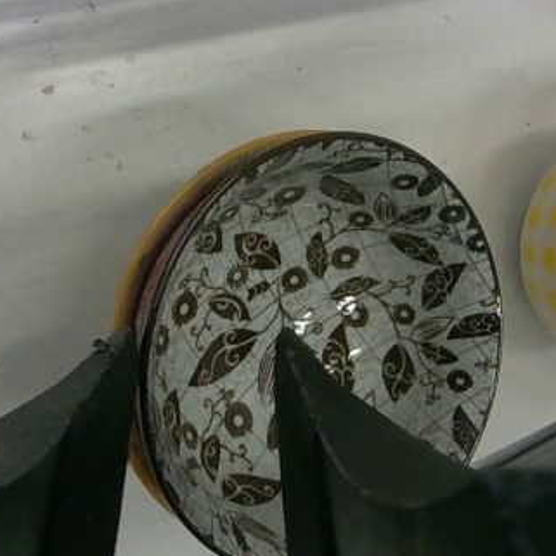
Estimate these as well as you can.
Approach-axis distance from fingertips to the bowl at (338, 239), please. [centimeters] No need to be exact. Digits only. 7
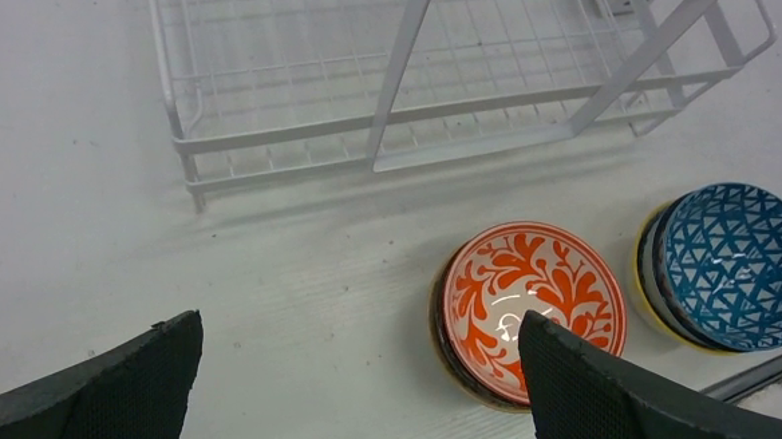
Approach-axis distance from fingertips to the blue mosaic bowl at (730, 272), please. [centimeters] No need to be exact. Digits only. 18
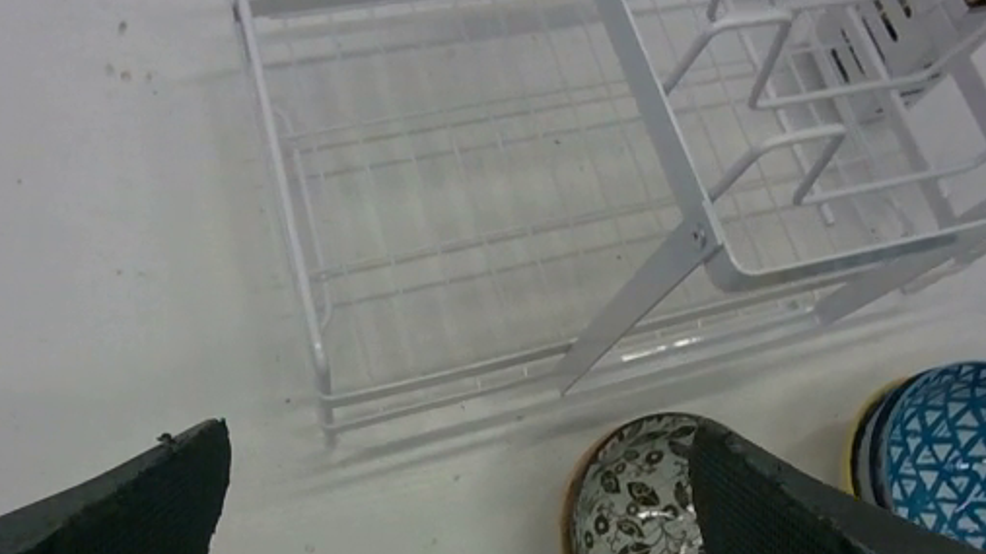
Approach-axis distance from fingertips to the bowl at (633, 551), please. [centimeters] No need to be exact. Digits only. 11
